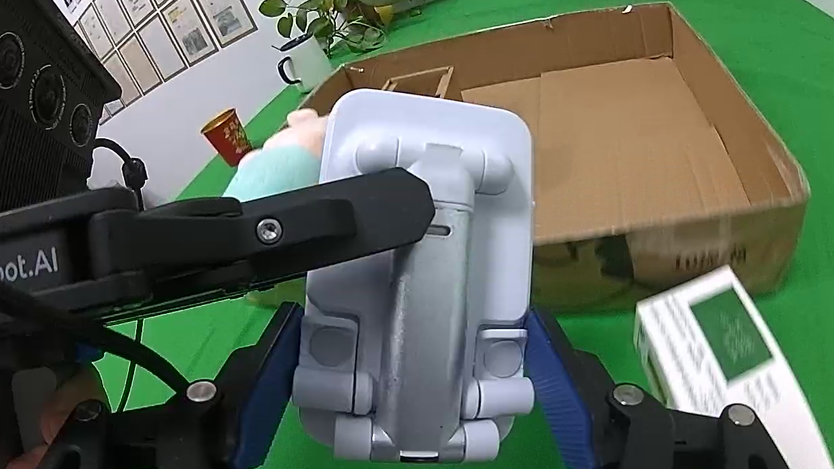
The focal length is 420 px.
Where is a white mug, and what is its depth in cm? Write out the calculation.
Location: (303, 68)
Edges: (280, 78), (324, 51)
Size in pixels = sqrt((324 - 280)**2 + (78 - 51)**2) = 52 px
Real size ~ 10.5 cm
Depth = focal length * real size / size in pixels = 420 * 10.5 / 52 = 84.8 cm
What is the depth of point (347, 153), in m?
0.109
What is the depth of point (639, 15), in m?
0.389
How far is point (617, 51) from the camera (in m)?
0.427
